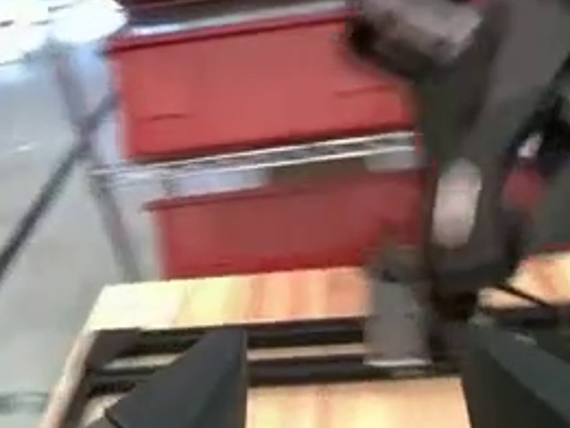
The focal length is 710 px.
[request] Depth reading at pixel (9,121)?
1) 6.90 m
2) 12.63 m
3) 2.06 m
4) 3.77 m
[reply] 4
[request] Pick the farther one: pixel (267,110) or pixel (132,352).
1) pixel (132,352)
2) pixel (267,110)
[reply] 2
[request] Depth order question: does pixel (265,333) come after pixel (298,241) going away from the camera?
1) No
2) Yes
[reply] 1
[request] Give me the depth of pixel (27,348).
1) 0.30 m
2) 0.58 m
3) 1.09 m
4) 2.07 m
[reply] 4
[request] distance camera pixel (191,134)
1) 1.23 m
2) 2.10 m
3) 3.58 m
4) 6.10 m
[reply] 1
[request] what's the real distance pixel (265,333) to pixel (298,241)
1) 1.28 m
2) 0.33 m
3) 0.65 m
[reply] 3
